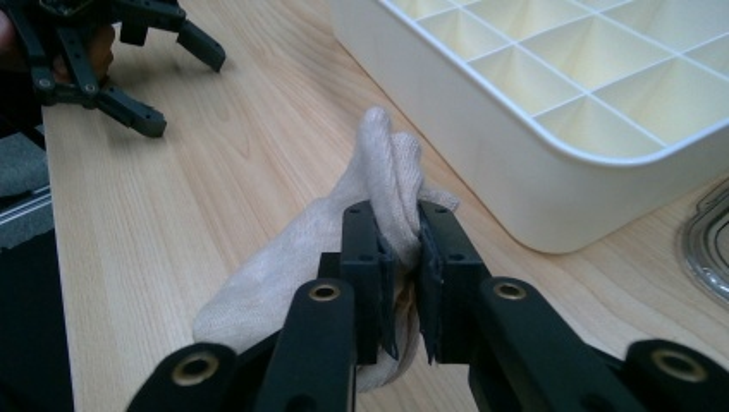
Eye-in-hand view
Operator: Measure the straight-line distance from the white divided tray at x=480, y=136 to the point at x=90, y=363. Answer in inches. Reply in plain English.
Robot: Around 8.6in, point to point.
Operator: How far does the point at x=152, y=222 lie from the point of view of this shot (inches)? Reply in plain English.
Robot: Depth: 9.0in.
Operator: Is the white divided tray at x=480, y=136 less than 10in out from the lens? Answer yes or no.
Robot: yes
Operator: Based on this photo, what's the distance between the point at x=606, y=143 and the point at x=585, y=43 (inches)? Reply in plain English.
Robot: Around 3.9in.
